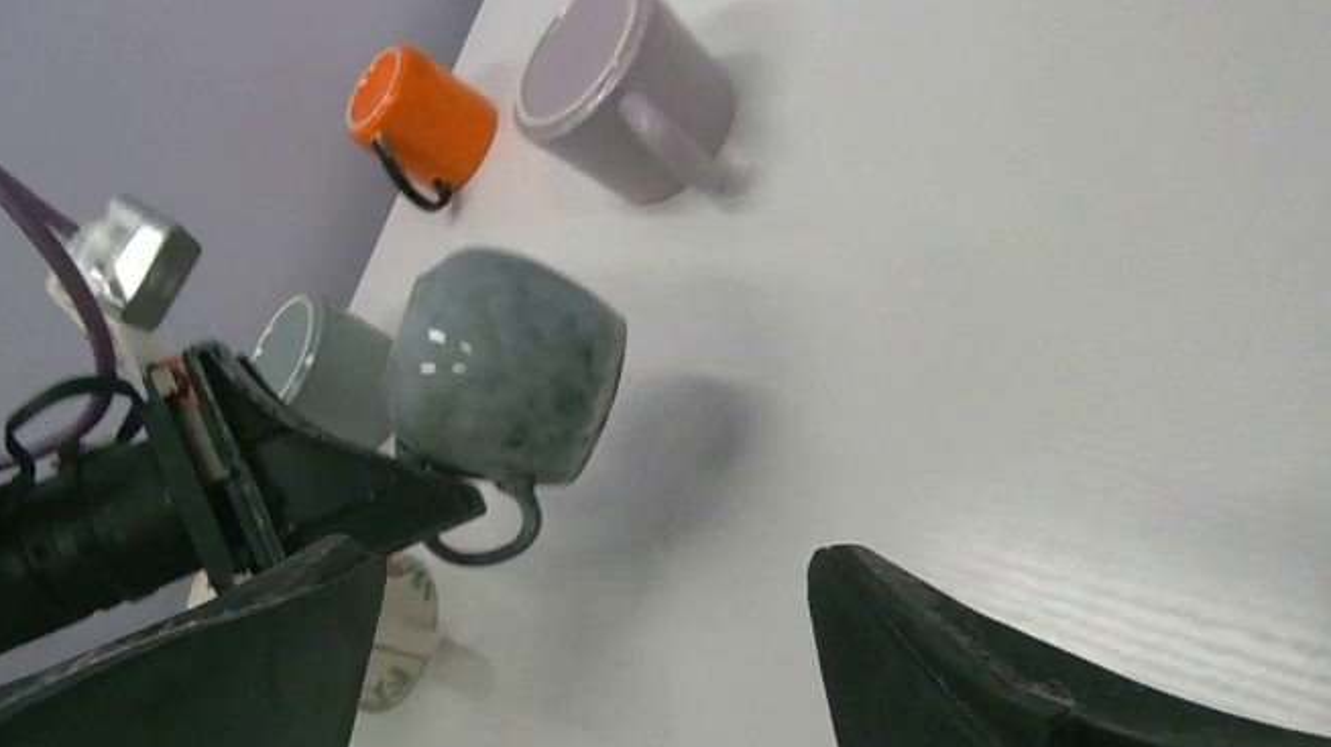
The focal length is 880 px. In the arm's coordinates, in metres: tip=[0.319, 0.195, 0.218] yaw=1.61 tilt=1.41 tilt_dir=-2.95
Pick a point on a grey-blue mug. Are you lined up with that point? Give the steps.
Grey-blue mug: pixel (509, 342)
Going straight down, the gripper lands at: (1036, 723)
Error right in the picture ≈ -0.116 m
Error up in the picture ≈ 0.135 m
Picture right, in the arm's axes = (cos(yaw), sin(yaw)) = (cos(1.61), sin(1.61)) = (-0.039, 0.999)
Picture up, in the arm's axes = (-sin(yaw), cos(yaw)) = (-0.999, -0.039)
Move = error right × picture right + error up × picture up = -0.116 × (-0.039, 0.999) + 0.135 × (-0.999, -0.039) = (-0.130, -0.121) m
Target = tip + move = (0.319, 0.195) + (-0.130, -0.121) = (0.189, 0.074) m
Distance to move = √((-0.130)² + (-0.121)²) = 0.178 m
Lined up (within 0.02 m)? 0.178 ≥ 0.02, so no
